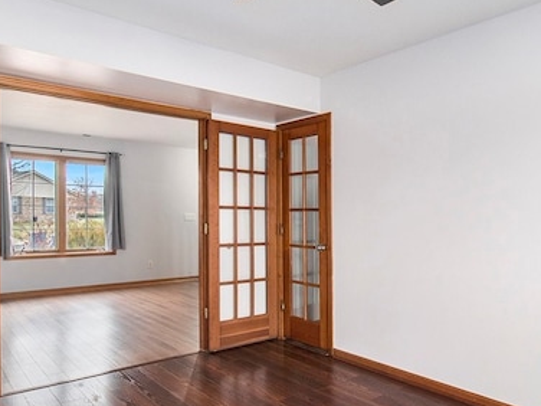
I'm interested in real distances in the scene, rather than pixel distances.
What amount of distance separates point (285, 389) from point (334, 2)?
105 inches

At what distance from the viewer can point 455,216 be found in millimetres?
2996

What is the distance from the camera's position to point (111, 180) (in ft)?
24.3

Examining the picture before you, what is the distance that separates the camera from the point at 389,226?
3.45m

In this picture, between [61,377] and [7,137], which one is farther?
[7,137]

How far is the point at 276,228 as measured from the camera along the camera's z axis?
4.47 metres

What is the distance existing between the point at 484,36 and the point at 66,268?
262 inches

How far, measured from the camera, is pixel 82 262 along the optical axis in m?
7.16

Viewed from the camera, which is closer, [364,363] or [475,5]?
[475,5]

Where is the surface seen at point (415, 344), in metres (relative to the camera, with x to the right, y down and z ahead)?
(1.12, 1.10, 3.22)

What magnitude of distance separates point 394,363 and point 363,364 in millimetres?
321

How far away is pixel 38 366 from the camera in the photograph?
362 cm

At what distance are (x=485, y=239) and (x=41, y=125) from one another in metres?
6.20

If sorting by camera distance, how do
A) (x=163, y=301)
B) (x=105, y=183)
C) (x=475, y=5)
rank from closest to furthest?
(x=475, y=5)
(x=163, y=301)
(x=105, y=183)

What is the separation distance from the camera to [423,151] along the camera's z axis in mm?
3225

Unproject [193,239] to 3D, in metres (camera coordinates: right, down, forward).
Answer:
(-1.49, 0.73, 8.38)

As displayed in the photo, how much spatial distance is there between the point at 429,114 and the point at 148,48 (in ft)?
6.92

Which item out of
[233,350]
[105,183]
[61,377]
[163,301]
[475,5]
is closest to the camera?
[475,5]

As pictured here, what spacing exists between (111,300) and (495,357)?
535cm

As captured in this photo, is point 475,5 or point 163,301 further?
point 163,301

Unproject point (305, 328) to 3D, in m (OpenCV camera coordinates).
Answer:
(0.36, 1.26, 4.19)

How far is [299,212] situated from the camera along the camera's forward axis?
434 cm

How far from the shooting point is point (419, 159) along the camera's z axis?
10.7ft
